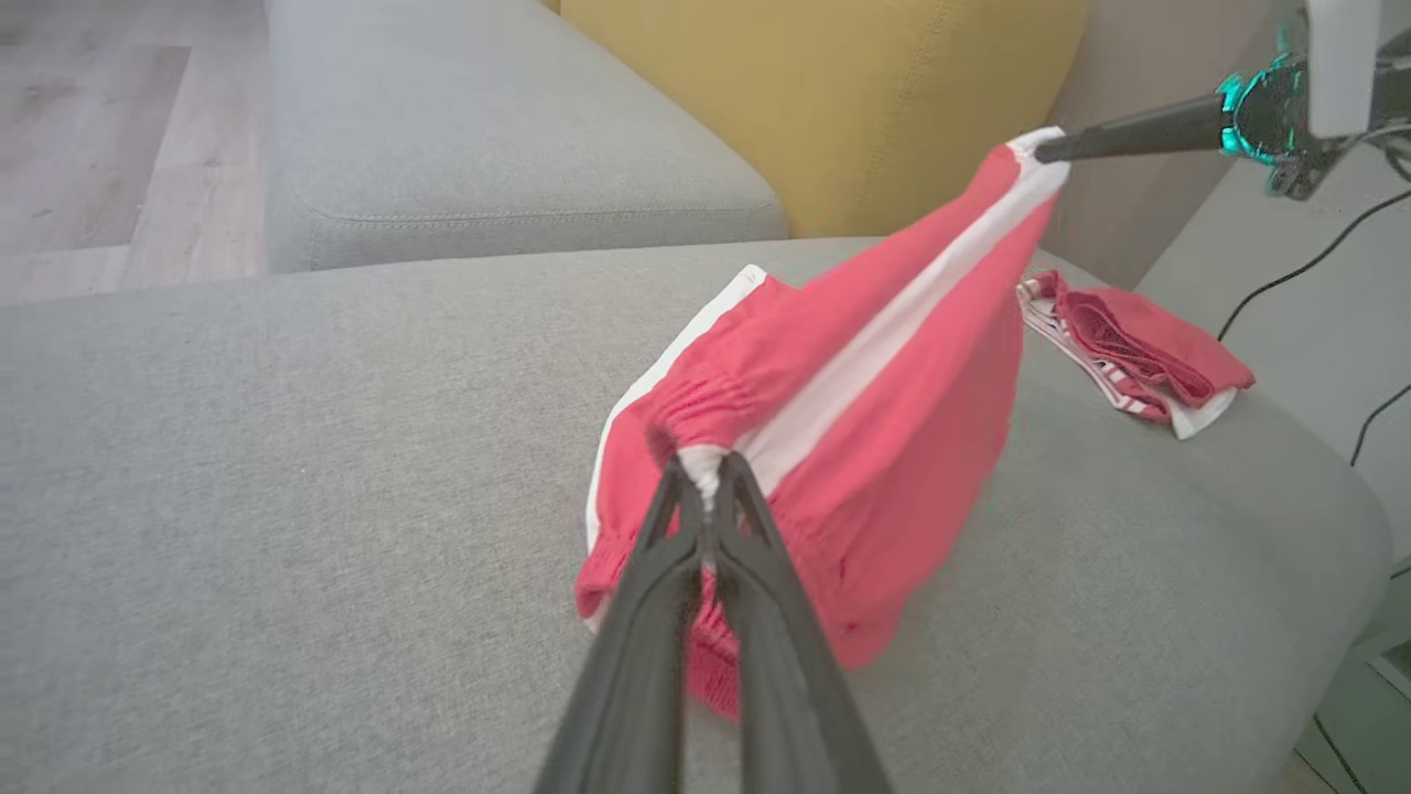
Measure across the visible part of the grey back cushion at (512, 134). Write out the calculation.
True span ≈ 52.8 cm
Opposite edges: (267, 136), (715, 134)
Span in the image = √((715 - 267)² + (136 - 134)²) = 448 px
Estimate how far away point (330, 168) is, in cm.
47.8
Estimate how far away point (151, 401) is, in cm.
23.5
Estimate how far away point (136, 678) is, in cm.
16.1
